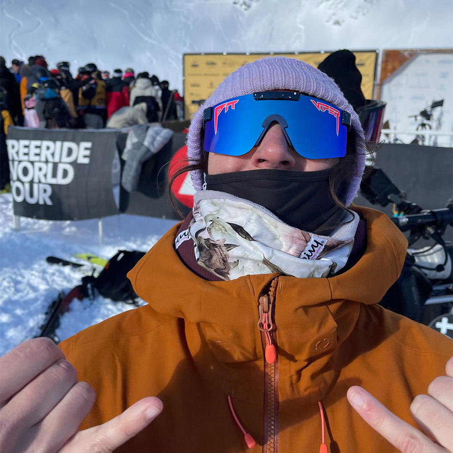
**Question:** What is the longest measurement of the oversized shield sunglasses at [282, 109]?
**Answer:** That's around 0.156 metres.

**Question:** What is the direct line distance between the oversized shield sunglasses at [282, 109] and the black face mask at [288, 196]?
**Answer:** That's roughly 0.095 metres.

